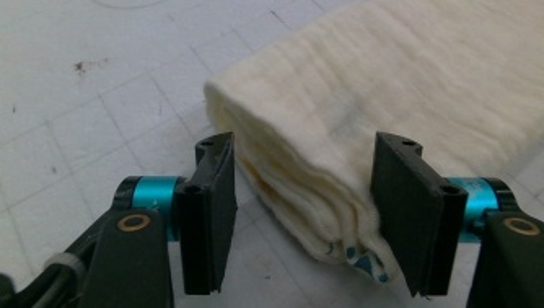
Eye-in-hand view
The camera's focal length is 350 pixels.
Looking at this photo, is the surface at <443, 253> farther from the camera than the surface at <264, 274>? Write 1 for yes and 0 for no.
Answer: 0
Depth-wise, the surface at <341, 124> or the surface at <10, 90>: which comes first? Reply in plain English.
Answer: The surface at <341, 124> is closer to the camera.
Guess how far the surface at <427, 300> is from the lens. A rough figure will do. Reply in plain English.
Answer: The camera is 10 centimeters from the surface at <427, 300>.
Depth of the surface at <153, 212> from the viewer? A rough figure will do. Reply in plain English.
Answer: Roughly 7 centimeters.
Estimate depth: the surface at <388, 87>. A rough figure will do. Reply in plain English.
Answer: 12 centimeters or so.
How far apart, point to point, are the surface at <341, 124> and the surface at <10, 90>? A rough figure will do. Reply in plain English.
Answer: Roughly 12 centimeters in a straight line.
